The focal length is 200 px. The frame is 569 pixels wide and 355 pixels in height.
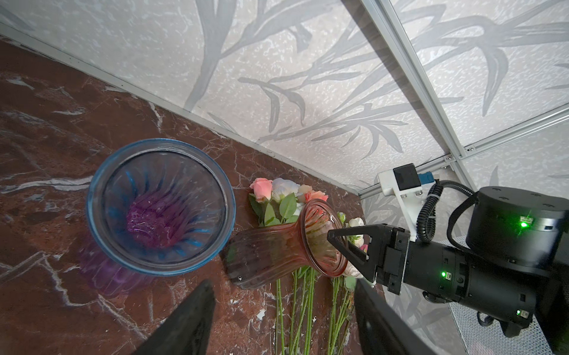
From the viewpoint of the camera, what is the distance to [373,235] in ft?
0.834

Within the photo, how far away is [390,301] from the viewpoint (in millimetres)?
769

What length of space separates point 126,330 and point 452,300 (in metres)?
0.401

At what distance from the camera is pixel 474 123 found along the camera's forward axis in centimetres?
61.6

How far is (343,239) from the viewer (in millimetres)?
298

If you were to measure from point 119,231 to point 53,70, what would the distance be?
373 mm

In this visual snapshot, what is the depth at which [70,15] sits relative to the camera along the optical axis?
311mm

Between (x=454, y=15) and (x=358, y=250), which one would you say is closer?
(x=358, y=250)

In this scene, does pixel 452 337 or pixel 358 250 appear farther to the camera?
pixel 452 337

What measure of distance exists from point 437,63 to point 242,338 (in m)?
0.655

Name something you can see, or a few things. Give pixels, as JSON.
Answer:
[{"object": "blue-and-purple vase", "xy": [160, 206]}]

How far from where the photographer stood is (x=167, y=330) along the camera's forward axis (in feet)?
0.210

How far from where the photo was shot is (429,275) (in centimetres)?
22.5

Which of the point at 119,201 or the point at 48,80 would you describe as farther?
the point at 48,80

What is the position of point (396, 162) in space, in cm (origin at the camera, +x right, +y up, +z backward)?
(44.3, 5.2, -78.0)

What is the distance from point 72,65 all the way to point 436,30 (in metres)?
0.661

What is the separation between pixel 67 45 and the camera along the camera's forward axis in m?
0.343

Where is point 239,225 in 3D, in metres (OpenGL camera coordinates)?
(-0.097, -0.100, -0.438)
